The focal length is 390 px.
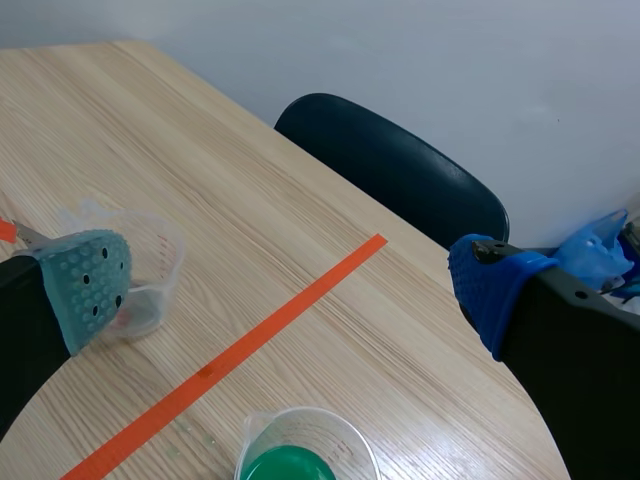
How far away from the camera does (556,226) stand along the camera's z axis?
1695 millimetres

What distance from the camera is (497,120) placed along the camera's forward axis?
3.866ft

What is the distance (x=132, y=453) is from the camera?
297mm

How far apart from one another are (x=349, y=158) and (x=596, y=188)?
137.8 cm

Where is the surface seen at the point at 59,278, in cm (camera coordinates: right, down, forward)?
(-5.9, 0.9, 8.6)

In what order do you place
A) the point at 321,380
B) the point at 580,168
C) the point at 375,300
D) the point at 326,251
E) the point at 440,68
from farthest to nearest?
1. the point at 580,168
2. the point at 440,68
3. the point at 326,251
4. the point at 375,300
5. the point at 321,380

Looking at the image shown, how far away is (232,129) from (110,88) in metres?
0.210

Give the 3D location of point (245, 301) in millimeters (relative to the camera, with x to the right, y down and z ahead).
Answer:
(-87, 69, 423)

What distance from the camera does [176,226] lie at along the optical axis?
18.55 inches

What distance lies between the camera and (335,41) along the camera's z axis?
88.8 cm

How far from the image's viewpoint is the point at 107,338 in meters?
0.354

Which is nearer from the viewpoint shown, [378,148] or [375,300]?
[375,300]

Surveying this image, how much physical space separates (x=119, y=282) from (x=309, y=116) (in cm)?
61.5

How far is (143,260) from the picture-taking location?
0.409m

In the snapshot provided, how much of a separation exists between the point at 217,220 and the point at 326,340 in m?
0.207

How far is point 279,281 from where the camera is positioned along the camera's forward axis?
455 millimetres

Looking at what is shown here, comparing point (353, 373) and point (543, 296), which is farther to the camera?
point (353, 373)
